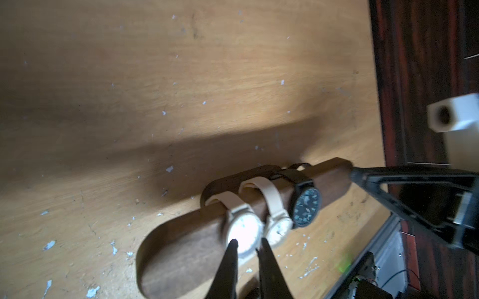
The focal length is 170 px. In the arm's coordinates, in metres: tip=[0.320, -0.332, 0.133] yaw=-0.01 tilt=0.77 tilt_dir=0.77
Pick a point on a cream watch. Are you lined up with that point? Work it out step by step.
Cream watch: pixel (243, 232)
Where the gripper would land if lowered straight down: (226, 232)
Gap right in the image ≈ 0.013 m
Gap up in the image ≈ -0.003 m
Image right, in the arm's axes = (cos(yaw), sin(yaw)) = (cos(-0.01), sin(-0.01)) = (1.000, -0.010)
Image up, in the arm's axes = (-sin(yaw), cos(yaw)) = (0.010, 1.000)
Move = gap right × image right + gap up × image up = 0.013 × (1.000, -0.010) + (-0.003) × (0.010, 1.000) = (0.013, -0.003) m
Target = tip + move = (0.320, -0.332) + (0.013, -0.003) = (0.333, -0.335) m
Distance to move = √(0.013² + (-0.003)²) = 0.013 m
Lined up (within 0.02 m)? 0.013 < 0.02, so yes
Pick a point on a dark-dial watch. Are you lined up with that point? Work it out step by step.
Dark-dial watch: pixel (307, 207)
Where the gripper would land if lowered straight down: (226, 232)
Gap right in the image ≈ 0.088 m
Gap up in the image ≈ 0.003 m
Image right, in the arm's axes = (cos(yaw), sin(yaw)) = (cos(-0.01), sin(-0.01)) = (1.000, -0.010)
Image up, in the arm's axes = (-sin(yaw), cos(yaw)) = (0.010, 1.000)
Move = gap right × image right + gap up × image up = 0.088 × (1.000, -0.010) + 0.003 × (0.010, 1.000) = (0.088, 0.002) m
Target = tip + move = (0.320, -0.332) + (0.088, 0.002) = (0.408, -0.330) m
Distance to move = √(0.088² + 0.002²) = 0.088 m
Lined up (within 0.02 m)? 0.088 ≥ 0.02, so no
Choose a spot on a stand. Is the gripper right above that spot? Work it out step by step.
Stand: pixel (181, 248)
Where the gripper would land if lowered straight down: (226, 232)
Gap right in the image ≈ -0.027 m
Gap up in the image ≈ -0.005 m
Image right, in the arm's axes = (cos(yaw), sin(yaw)) = (cos(-0.01), sin(-0.01)) = (1.000, -0.010)
Image up, in the arm's axes = (-sin(yaw), cos(yaw)) = (0.010, 1.000)
Move = gap right × image right + gap up × image up = -0.027 × (1.000, -0.010) + (-0.005) × (0.010, 1.000) = (-0.027, -0.005) m
Target = tip + move = (0.320, -0.332) + (-0.027, -0.005) = (0.293, -0.337) m
Distance to move = √((-0.027)² + (-0.005)²) = 0.027 m
Lined up (within 0.02 m)? 0.027 ≥ 0.02, so no
